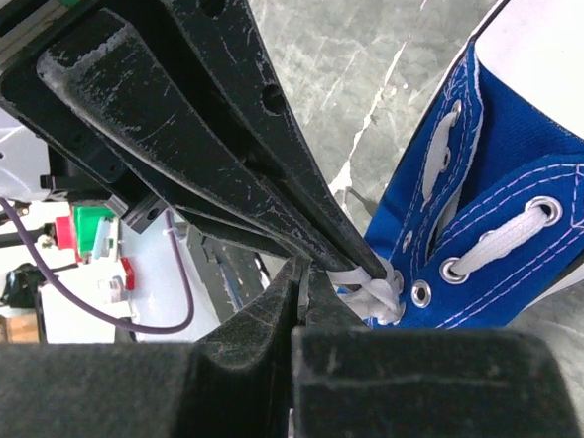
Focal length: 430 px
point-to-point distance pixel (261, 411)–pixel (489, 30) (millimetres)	140
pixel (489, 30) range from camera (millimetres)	138
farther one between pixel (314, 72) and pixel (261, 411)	pixel (314, 72)
